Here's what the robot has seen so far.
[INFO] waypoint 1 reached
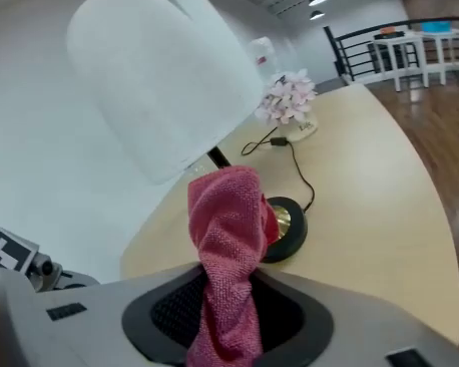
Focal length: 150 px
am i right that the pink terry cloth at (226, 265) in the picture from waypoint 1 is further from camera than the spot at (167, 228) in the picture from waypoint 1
No
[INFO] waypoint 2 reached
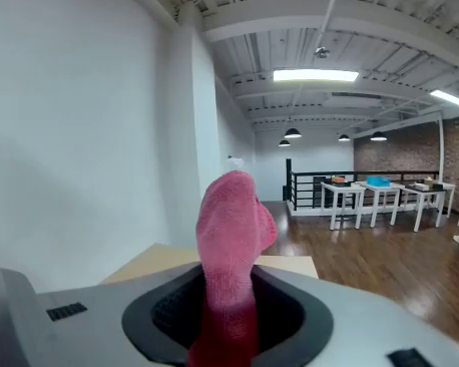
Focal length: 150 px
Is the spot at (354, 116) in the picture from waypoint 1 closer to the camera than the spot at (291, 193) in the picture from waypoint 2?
Yes
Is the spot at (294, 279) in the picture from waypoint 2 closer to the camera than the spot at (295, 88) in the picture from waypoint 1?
Yes
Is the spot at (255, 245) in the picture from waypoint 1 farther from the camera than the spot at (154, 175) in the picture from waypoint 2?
No
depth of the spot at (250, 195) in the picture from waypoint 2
3.9 in
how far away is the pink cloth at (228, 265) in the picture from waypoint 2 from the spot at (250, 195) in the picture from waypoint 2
1.9 in
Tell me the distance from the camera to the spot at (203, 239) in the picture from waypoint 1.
3.8 in
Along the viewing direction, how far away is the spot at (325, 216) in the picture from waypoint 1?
9.0 in
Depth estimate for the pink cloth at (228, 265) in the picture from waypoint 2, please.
3.4 in
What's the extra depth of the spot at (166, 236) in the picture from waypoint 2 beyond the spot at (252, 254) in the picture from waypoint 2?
40.2 in
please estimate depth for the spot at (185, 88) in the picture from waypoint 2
42.3 in
